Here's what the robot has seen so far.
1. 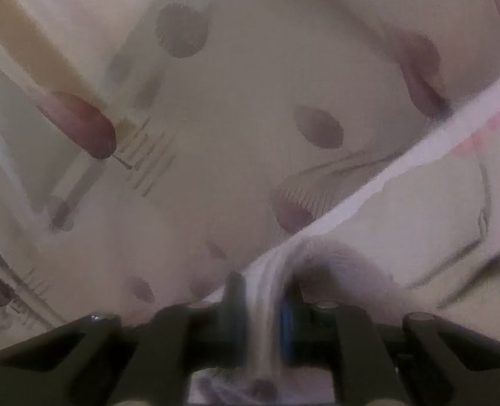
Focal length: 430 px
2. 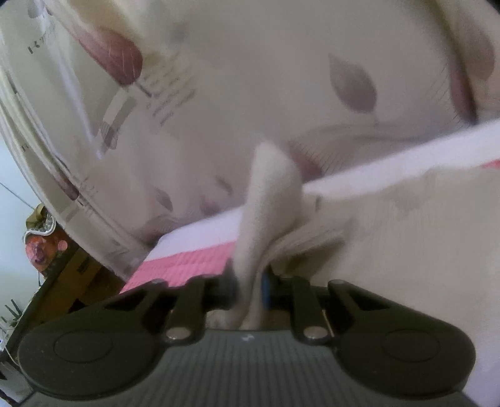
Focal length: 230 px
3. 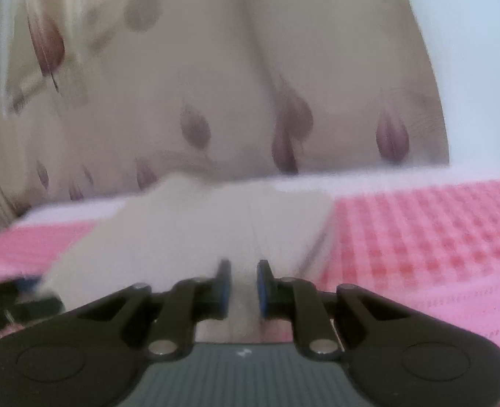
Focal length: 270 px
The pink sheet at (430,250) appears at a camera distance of 22.2 centimetres.
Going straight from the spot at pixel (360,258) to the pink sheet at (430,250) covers 7.3 centimetres.
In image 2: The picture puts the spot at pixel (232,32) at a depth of 23.9 centimetres.
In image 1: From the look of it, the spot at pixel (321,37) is 51.2 centimetres from the camera.
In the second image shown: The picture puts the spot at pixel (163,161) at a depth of 47.6 centimetres.
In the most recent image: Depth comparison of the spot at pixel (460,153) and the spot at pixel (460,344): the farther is the spot at pixel (460,153).
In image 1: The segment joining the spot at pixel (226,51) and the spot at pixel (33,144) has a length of 43.3 centimetres.
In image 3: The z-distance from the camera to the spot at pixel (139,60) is 39.1 centimetres.
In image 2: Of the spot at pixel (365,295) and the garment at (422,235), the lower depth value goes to the spot at pixel (365,295).
